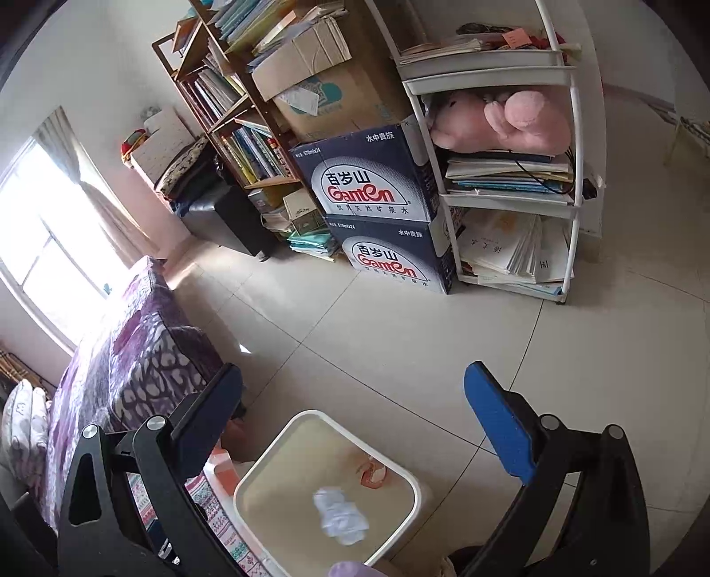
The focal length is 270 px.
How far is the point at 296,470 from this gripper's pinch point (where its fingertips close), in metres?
0.36

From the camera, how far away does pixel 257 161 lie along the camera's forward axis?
0.92 m

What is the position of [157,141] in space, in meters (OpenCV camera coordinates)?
(-1.411, -1.058, 1.352)

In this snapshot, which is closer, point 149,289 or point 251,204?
point 149,289

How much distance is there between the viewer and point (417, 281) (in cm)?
76.7

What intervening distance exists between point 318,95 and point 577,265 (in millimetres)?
788

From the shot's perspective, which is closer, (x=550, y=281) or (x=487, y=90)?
(x=487, y=90)

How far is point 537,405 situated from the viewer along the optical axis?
17.38 inches

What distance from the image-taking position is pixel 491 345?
582 mm

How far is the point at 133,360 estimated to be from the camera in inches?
20.49

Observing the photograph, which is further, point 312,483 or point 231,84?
point 231,84

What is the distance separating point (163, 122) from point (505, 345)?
7.703ft

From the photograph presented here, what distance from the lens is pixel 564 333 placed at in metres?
0.50

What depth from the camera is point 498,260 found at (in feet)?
1.92

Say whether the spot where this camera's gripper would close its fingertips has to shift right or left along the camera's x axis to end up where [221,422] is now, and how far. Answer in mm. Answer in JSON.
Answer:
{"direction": "left", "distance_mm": 50}

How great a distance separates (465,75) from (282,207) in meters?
0.89

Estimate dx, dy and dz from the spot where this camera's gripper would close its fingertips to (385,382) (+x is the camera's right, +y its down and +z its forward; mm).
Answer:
(72, 188, 510)

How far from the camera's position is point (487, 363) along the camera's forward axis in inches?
21.95

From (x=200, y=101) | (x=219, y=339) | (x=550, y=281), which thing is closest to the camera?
(x=550, y=281)

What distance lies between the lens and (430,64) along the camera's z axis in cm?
32.5

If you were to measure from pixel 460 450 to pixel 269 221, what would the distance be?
1108mm

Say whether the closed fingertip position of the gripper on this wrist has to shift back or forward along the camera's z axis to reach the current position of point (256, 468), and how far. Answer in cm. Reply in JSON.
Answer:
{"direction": "forward", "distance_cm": 19.4}

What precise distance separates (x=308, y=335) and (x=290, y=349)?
7.3 centimetres

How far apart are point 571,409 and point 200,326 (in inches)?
56.98

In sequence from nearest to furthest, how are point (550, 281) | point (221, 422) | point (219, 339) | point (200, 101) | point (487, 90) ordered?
point (221, 422), point (487, 90), point (550, 281), point (200, 101), point (219, 339)

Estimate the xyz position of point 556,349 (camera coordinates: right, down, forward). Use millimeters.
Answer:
(461, 136, 492)

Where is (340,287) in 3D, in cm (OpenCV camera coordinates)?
(-5.0, -0.8, 93.5)
